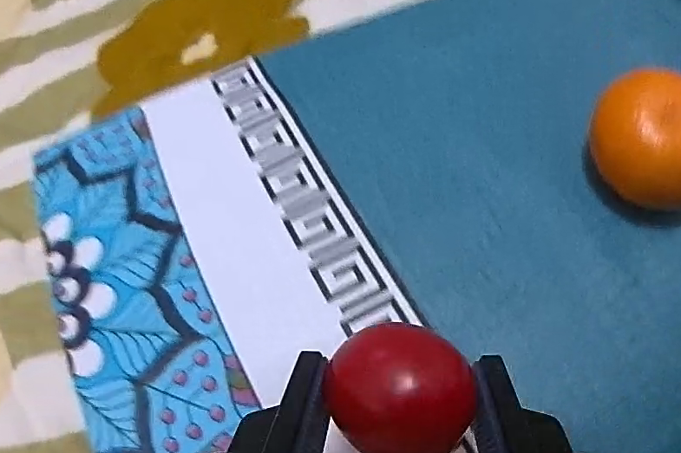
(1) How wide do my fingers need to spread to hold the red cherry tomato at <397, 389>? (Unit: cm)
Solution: about 3.2 cm
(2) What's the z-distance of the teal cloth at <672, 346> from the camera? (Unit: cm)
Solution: about 18.2 cm
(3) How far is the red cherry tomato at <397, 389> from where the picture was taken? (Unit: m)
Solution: about 0.102 m
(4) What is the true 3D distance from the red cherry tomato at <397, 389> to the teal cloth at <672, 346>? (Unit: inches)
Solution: about 5.2 in
